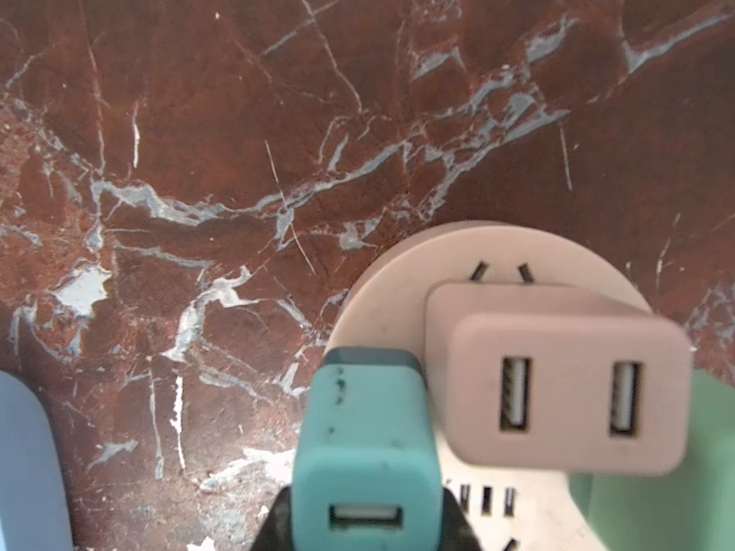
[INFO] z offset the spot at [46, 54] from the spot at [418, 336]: 3cm
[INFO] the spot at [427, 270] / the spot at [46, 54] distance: 15cm
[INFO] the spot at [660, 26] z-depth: 13cm
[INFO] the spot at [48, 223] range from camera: 15cm
